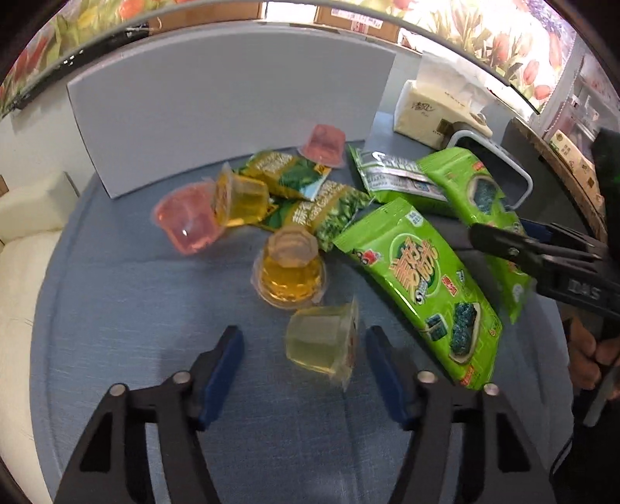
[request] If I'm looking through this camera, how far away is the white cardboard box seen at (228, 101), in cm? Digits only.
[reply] 14.6
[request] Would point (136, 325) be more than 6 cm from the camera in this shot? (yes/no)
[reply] yes
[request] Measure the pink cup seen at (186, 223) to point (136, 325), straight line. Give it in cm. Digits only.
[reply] 7.1
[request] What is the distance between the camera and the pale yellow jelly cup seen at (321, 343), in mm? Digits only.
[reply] 104
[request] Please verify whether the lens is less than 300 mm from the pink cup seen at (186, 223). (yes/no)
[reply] yes
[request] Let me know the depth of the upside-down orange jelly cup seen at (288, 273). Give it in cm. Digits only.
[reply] 12.2
